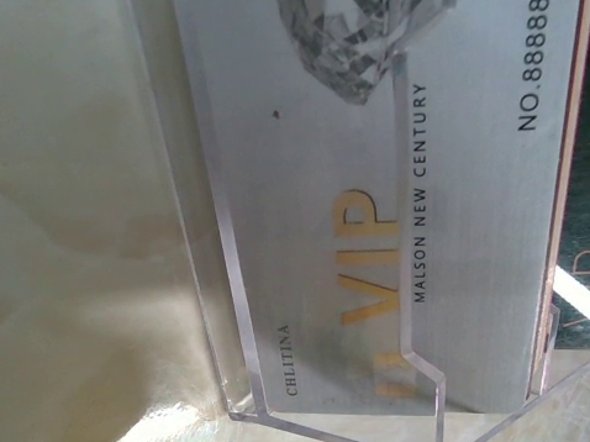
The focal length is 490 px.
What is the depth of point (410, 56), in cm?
7.5
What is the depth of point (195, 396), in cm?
10.6
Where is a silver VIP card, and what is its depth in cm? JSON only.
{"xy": [386, 152], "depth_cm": 8.1}
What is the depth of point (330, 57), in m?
0.076
